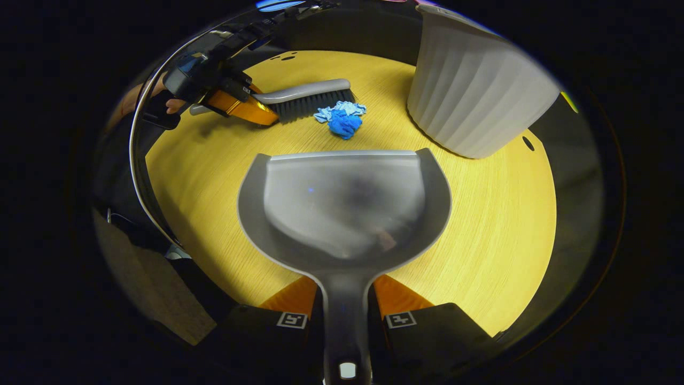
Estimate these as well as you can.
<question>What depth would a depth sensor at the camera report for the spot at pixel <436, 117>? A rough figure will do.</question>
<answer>The spot at pixel <436, 117> sits about 183 millimetres away.</answer>
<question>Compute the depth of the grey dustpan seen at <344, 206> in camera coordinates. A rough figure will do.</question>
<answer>It's about 182 millimetres away.</answer>
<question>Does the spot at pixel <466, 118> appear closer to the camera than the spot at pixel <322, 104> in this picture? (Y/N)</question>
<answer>Y</answer>
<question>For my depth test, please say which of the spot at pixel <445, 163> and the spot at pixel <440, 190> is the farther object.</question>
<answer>I'd go with the spot at pixel <445, 163>.</answer>
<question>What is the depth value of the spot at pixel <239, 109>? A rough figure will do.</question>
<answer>Around 169 millimetres.</answer>
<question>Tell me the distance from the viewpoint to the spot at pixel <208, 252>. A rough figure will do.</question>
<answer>The camera is 173 millimetres from the spot at pixel <208, 252>.</answer>
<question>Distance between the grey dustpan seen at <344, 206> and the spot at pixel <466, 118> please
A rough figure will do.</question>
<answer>About 194 millimetres apart.</answer>
